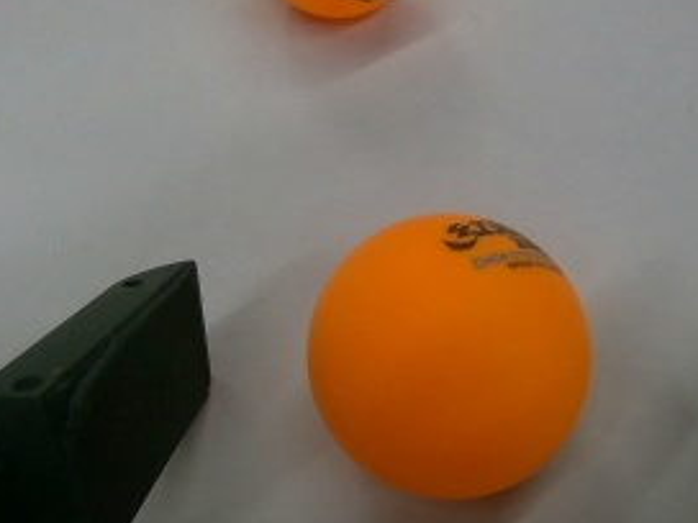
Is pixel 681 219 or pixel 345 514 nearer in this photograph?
pixel 345 514

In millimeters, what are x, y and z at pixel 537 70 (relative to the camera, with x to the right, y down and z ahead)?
(47, -47, 134)

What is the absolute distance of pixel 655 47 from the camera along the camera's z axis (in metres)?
0.137

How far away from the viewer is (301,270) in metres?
0.110

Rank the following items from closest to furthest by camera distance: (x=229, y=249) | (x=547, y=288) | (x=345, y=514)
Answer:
(x=547, y=288), (x=345, y=514), (x=229, y=249)

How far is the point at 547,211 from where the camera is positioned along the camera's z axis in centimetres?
11.5

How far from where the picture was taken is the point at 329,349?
0.239 feet

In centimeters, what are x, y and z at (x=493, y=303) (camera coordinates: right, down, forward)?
(1.7, 0.5, 6.5)

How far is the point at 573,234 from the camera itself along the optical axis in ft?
0.367

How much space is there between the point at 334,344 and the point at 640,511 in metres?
0.061

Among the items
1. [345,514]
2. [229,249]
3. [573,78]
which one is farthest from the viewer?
[573,78]

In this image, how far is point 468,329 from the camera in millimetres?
64

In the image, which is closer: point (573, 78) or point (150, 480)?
point (150, 480)

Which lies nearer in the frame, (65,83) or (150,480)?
(150,480)

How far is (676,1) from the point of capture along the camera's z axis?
14.6cm

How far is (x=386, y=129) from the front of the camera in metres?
0.126

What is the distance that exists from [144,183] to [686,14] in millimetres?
144

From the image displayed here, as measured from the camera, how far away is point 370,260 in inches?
2.88

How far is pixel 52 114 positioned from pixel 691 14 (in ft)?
0.531

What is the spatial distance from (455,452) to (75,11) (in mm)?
141

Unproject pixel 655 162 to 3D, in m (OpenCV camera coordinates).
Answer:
(0.069, -0.022, 0.120)
